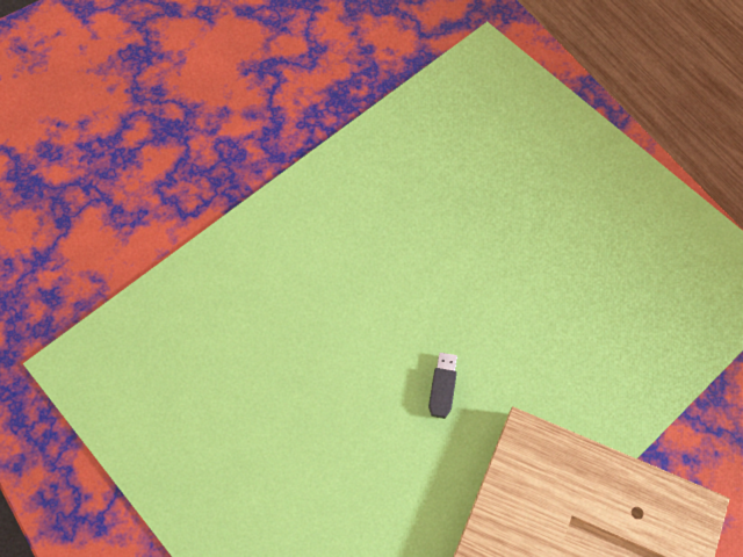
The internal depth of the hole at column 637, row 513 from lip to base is 6 mm.
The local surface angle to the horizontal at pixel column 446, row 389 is 0 degrees.
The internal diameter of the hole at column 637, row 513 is 8 mm.
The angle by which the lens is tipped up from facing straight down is 25 degrees.
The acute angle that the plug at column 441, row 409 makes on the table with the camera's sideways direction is 80 degrees.
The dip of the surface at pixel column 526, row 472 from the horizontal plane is 0 degrees.
